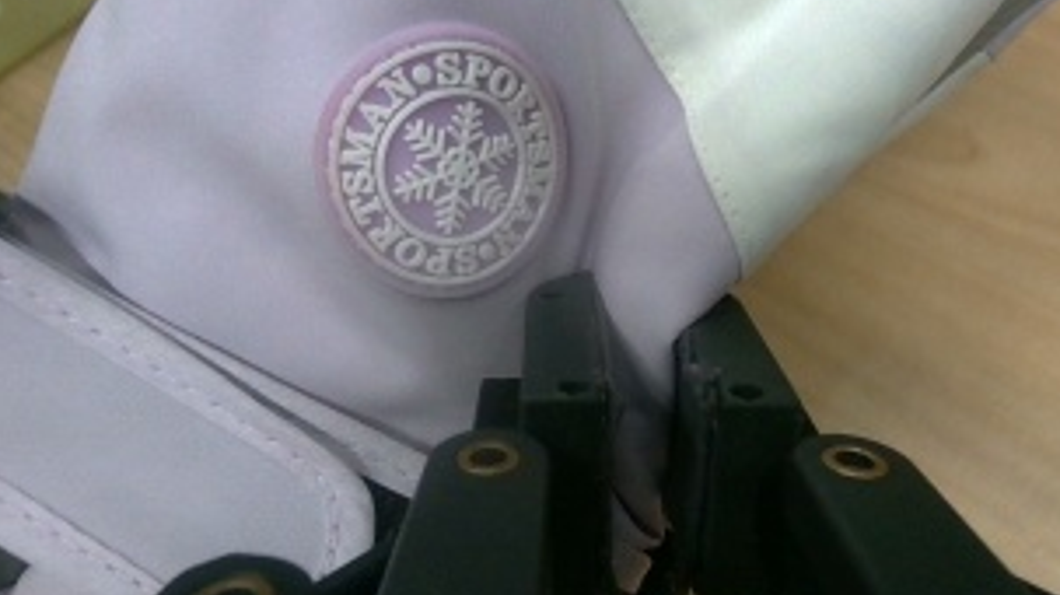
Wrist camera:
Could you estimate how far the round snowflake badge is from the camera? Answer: roughly 3.5 inches
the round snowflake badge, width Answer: roughly 1.1 inches
